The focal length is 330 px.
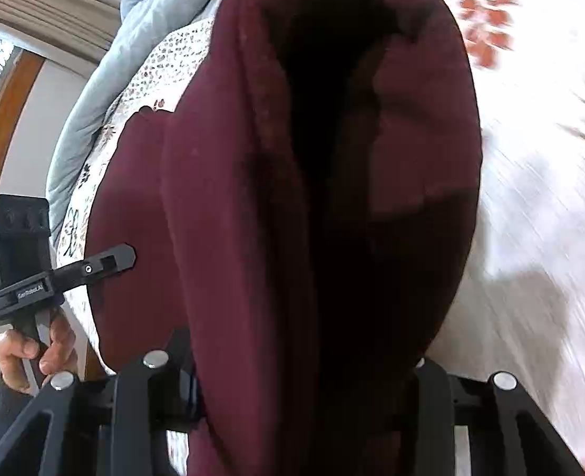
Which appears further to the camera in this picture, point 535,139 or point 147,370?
point 535,139

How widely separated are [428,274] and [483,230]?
0.315 feet

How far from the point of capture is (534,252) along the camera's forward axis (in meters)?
0.129

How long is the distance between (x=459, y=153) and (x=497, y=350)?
4.33 inches

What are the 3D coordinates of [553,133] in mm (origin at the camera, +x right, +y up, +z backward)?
(144, 55, -129)

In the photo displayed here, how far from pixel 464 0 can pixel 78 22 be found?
1.496 m

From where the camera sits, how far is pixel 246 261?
6.4 centimetres

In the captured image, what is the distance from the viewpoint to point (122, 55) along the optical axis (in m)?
0.584

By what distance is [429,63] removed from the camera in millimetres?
80

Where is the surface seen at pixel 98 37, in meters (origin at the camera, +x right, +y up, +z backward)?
(-0.850, 0.869, -1.033)

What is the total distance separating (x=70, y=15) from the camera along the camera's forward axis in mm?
897

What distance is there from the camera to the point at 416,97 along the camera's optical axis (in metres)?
0.081

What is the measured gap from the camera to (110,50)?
0.623m

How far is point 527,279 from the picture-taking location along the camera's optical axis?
12.8cm

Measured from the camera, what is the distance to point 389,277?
0.265ft

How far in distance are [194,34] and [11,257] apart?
515mm

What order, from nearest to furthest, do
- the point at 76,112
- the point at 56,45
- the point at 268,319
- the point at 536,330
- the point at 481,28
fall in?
1. the point at 268,319
2. the point at 536,330
3. the point at 481,28
4. the point at 76,112
5. the point at 56,45

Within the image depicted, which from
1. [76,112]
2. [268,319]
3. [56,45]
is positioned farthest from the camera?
[56,45]

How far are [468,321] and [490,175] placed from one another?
79 mm

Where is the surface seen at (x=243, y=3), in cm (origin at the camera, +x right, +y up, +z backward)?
(-1.1, 5.6, -6.2)

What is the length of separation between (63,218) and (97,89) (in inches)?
15.47

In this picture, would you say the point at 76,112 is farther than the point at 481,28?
Yes

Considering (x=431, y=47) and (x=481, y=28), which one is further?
(x=481, y=28)
